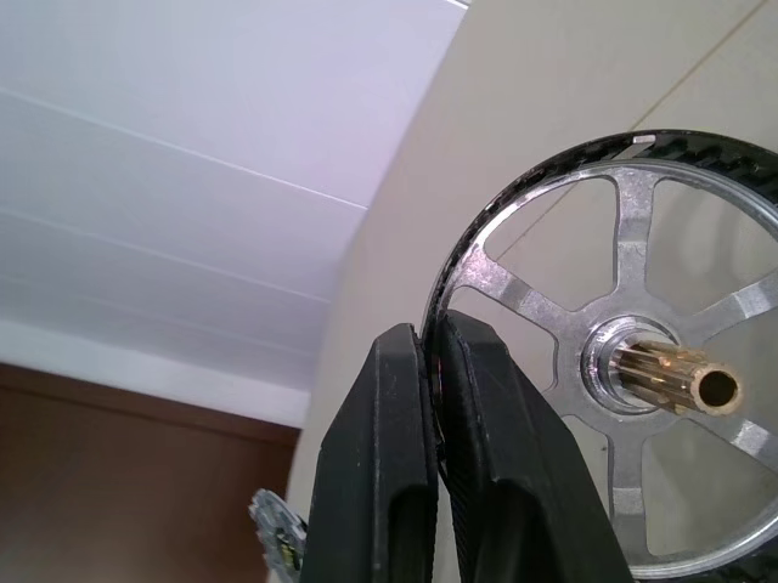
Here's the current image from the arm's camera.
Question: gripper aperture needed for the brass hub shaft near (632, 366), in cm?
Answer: 1.1 centimetres.

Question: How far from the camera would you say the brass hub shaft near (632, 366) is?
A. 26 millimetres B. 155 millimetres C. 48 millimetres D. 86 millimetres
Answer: D. 86 millimetres

